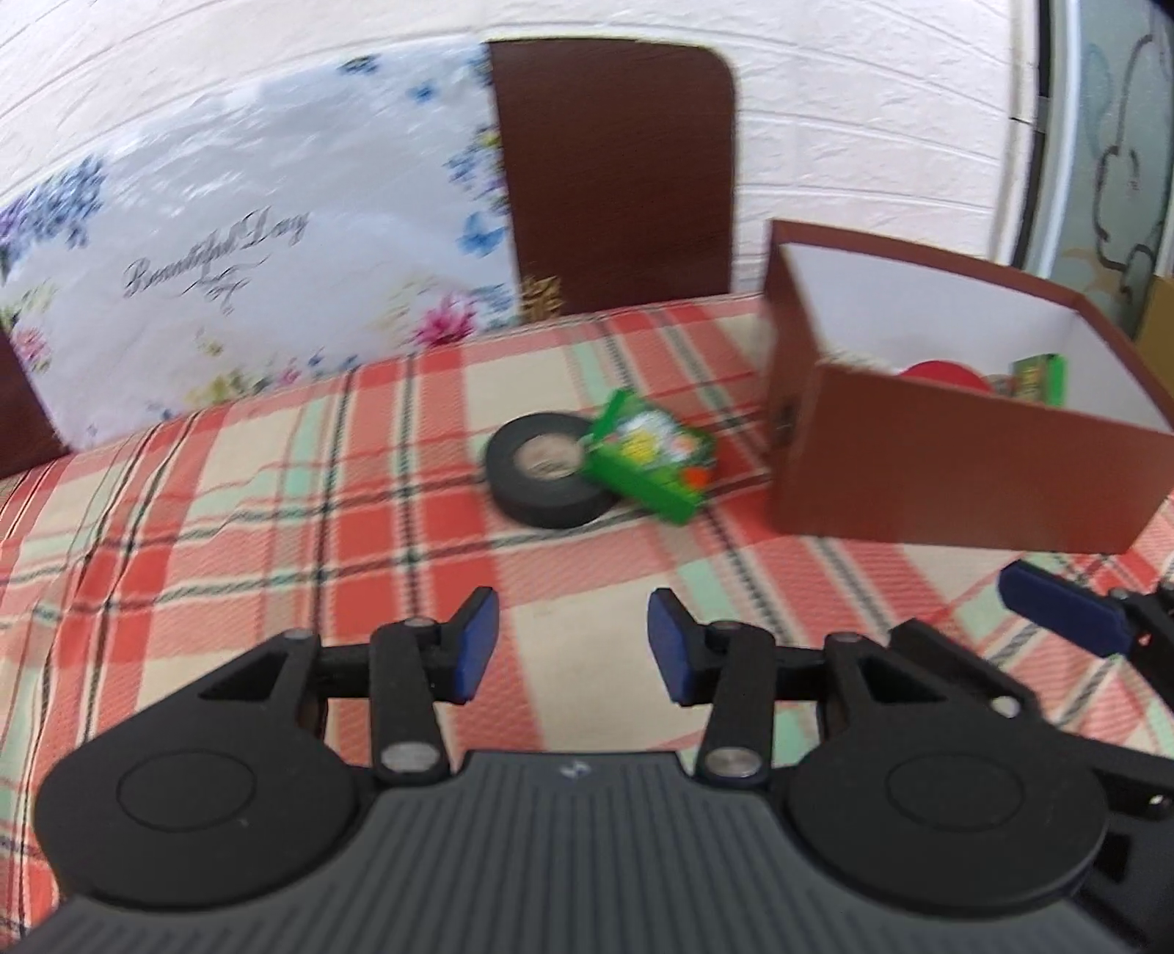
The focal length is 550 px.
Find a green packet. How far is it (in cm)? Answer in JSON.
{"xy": [642, 452], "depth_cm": 27.0}
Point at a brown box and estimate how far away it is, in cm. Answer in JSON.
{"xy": [874, 455], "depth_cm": 21.4}
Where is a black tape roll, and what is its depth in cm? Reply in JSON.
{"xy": [536, 452], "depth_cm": 29.6}
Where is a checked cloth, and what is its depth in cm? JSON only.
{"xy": [336, 508], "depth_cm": 28.9}
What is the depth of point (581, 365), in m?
0.38
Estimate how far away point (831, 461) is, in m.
0.22
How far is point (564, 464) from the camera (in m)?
0.29
